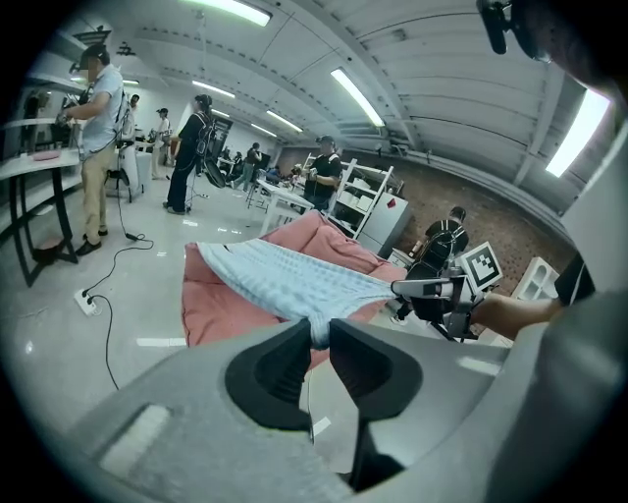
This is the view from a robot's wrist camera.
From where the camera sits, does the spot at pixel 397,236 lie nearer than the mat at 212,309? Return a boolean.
False
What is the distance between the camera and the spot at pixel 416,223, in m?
2.488 meters
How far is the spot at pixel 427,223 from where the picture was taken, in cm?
233.9 centimeters
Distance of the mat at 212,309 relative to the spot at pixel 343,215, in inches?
120.8 inches
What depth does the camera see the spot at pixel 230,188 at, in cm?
405.0 centimeters
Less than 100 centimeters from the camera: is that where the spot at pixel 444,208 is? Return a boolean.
False
